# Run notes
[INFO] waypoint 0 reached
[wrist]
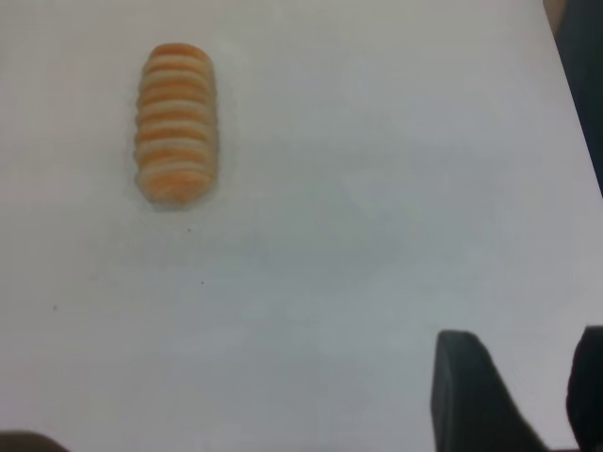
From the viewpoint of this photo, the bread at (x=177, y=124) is 0.442 meters away.
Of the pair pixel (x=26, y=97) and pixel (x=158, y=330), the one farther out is pixel (x=26, y=97).
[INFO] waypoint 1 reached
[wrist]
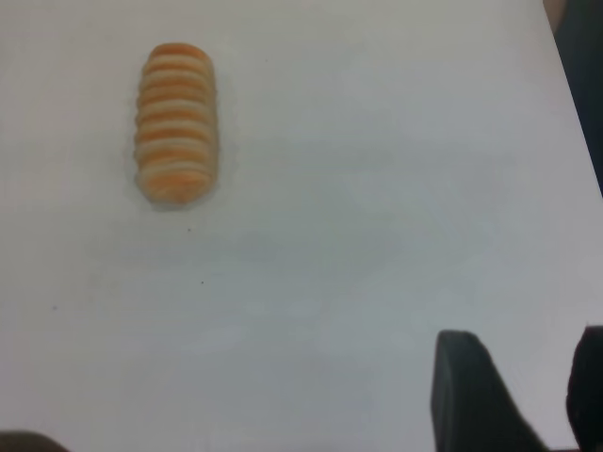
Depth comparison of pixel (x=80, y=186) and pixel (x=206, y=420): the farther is pixel (x=80, y=186).
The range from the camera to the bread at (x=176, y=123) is 0.443 meters.
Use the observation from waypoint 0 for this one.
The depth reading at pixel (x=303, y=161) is 0.485 meters.
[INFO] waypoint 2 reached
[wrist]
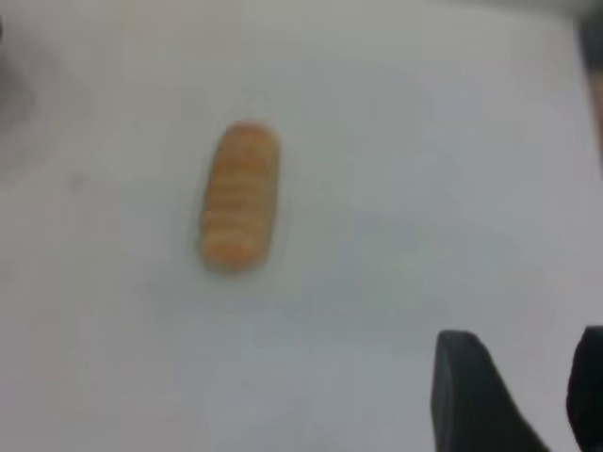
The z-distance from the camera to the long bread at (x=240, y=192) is 0.483 meters.
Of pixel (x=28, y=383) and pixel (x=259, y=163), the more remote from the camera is pixel (x=259, y=163).
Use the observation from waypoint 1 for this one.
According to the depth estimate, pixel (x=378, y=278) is 0.443 meters from the camera.
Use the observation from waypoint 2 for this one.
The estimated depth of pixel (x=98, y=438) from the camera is 0.417 meters.
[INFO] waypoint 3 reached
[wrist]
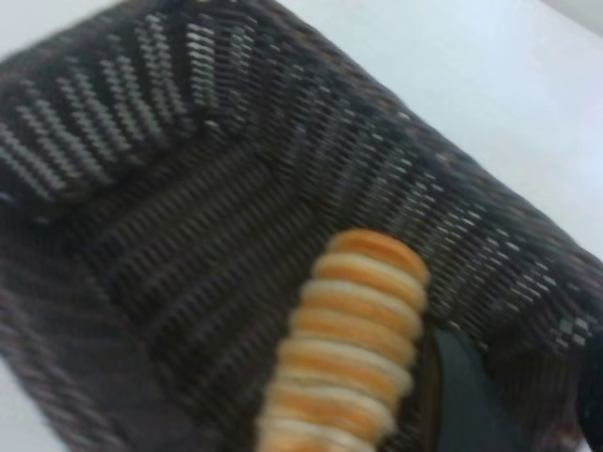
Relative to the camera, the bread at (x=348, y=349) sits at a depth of 0.254 meters.
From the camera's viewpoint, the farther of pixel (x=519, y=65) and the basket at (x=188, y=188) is pixel (x=519, y=65).
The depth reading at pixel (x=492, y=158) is 0.386 meters.
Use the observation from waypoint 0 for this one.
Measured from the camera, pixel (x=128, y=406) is 0.392 meters away.
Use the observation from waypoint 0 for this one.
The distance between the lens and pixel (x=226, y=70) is 0.522 meters.
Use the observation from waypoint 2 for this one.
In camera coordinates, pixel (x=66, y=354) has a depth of 0.447 meters.
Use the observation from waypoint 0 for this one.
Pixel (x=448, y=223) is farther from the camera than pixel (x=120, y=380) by 0.069 meters.
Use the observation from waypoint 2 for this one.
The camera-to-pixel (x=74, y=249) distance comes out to 0.493 meters.
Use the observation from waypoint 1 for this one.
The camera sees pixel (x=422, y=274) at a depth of 0.447 meters.
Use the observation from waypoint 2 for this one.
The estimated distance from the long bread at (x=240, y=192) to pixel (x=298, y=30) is 0.259 meters.
